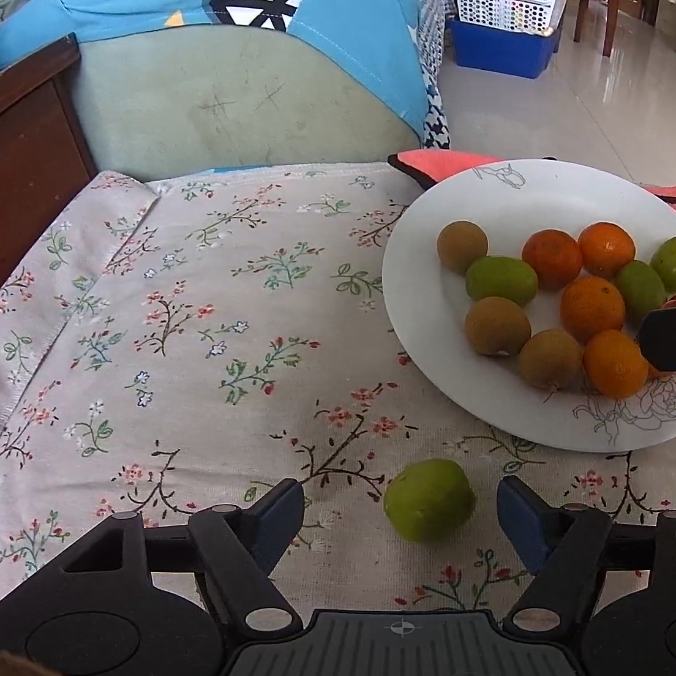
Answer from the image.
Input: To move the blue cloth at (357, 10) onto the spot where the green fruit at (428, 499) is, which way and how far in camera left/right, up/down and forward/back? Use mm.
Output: 42 mm to the right, 307 mm down and 96 mm back.
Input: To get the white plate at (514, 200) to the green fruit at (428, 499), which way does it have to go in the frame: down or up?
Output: Down.
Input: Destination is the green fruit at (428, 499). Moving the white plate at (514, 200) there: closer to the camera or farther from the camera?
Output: Closer.
